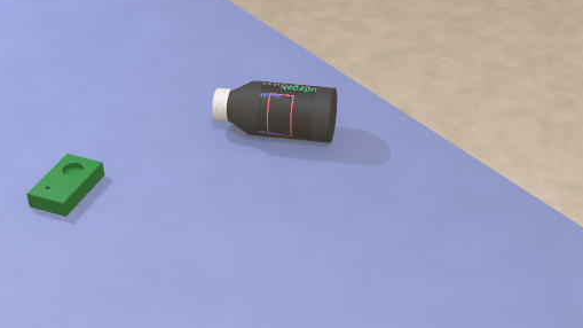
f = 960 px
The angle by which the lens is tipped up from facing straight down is 53°.
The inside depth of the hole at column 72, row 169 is 0.5 centimeters.
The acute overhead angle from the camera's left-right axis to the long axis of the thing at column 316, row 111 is 11°.
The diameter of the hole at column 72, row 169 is 1.8 centimeters.
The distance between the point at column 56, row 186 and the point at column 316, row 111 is 22.9 centimeters.
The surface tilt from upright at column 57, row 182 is 90°.
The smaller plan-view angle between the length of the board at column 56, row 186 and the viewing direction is 24°.
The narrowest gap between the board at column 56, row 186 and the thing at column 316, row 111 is 10.8 centimeters.
